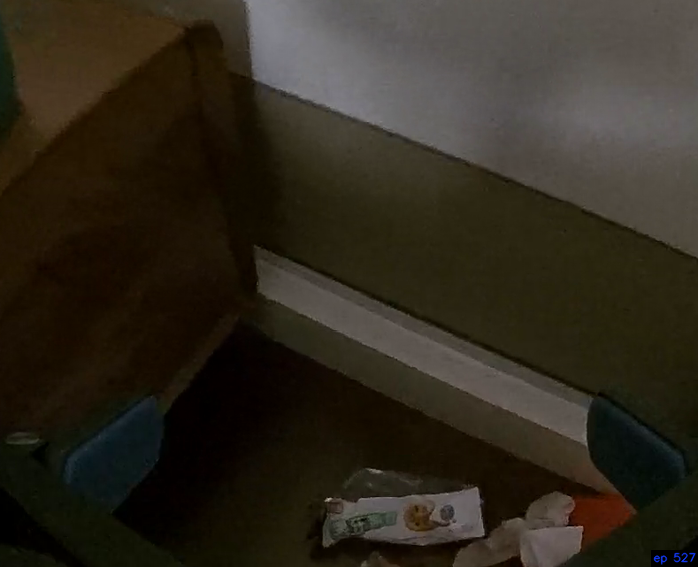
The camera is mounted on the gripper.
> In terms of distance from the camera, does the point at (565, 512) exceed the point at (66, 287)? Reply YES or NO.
YES
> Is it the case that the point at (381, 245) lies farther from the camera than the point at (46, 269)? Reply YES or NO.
YES
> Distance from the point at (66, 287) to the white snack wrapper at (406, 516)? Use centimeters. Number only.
38.6
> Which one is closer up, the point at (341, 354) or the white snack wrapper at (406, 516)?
white snack wrapper at (406, 516)
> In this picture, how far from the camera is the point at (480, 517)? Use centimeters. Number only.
62.7
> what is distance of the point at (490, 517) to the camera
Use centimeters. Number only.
65.9
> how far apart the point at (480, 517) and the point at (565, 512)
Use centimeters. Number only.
10.0
